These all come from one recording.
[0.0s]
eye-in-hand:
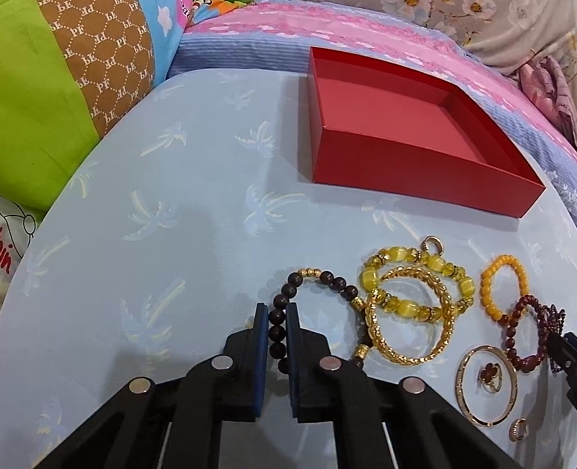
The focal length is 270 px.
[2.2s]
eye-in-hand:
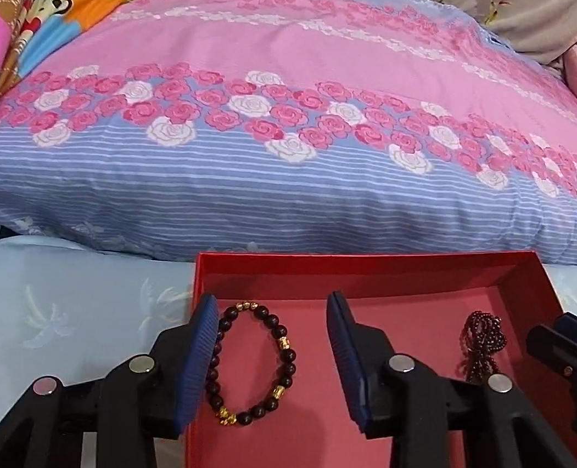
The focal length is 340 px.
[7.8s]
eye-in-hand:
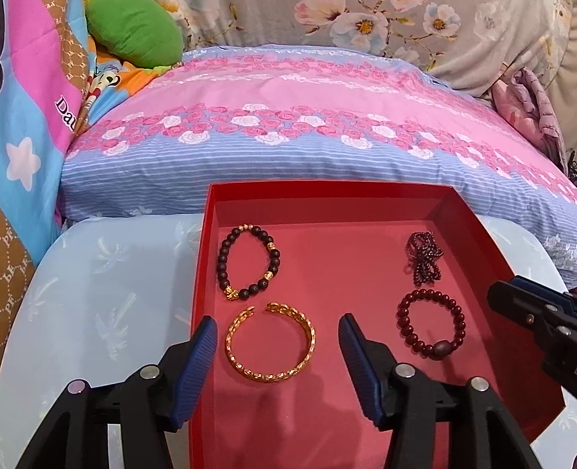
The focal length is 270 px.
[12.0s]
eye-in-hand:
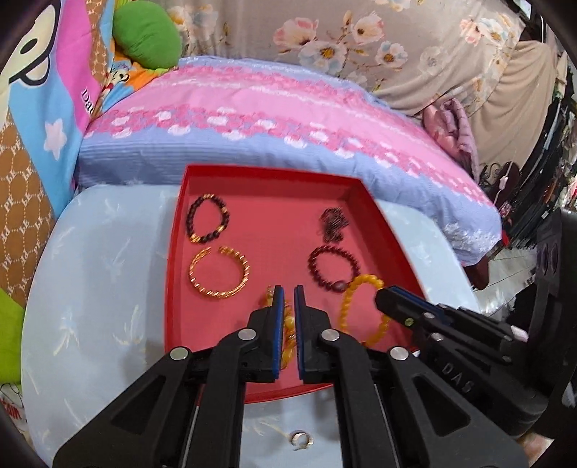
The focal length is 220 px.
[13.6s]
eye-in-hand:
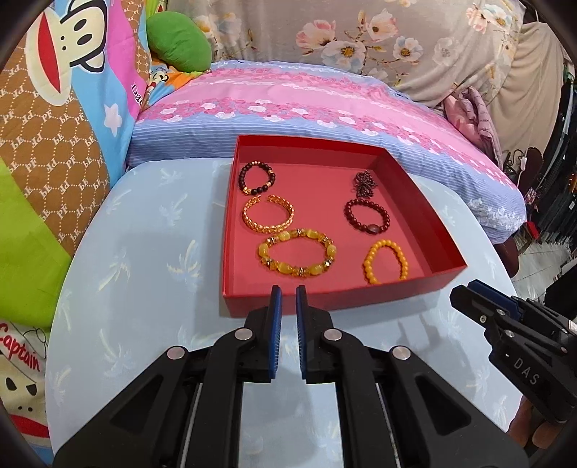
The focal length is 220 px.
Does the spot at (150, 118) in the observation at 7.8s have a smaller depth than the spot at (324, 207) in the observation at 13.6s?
No.
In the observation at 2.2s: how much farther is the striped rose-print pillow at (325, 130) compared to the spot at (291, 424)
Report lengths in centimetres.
11.2 cm.
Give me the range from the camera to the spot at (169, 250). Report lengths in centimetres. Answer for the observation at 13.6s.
21.1 cm.
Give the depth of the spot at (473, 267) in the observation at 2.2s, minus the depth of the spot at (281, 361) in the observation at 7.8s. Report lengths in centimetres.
4.8 cm.
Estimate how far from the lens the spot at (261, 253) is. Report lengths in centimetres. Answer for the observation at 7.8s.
22.2 cm.
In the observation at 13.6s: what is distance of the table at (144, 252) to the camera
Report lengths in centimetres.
20.4 cm.
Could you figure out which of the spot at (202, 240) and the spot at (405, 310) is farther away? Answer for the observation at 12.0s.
The spot at (202, 240).
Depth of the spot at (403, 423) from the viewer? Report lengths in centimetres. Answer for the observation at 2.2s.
6.1 cm.
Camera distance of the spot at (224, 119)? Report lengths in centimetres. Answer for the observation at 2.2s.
25.7 cm.
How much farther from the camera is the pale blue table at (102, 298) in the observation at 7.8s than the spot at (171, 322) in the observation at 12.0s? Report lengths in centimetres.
3.9 cm.
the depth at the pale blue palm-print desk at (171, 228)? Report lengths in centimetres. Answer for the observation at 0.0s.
16.5 cm.
